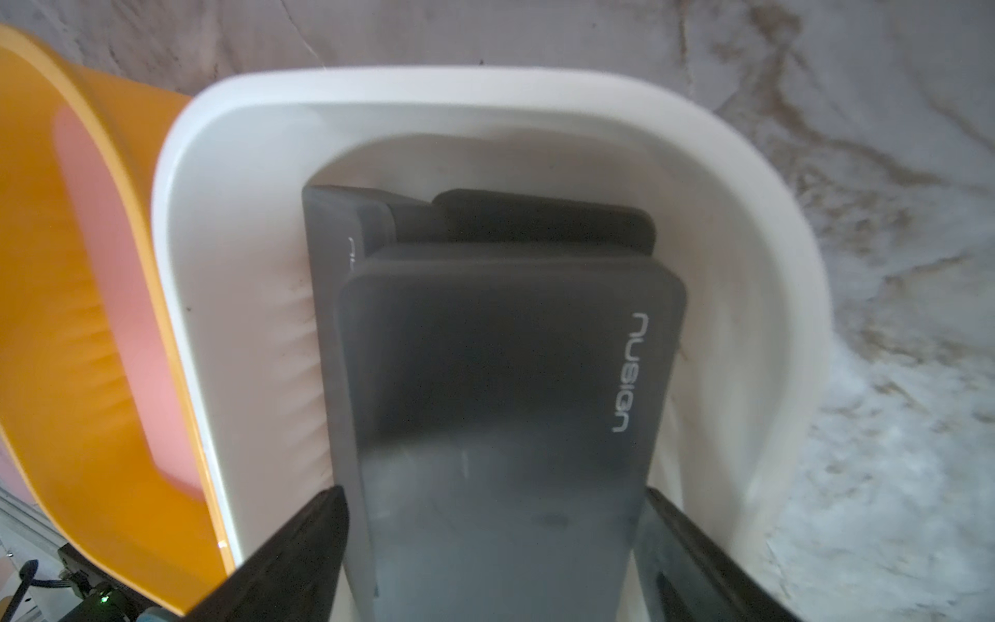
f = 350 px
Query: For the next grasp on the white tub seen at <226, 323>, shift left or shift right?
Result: left
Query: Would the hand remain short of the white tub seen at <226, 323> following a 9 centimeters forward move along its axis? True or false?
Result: false
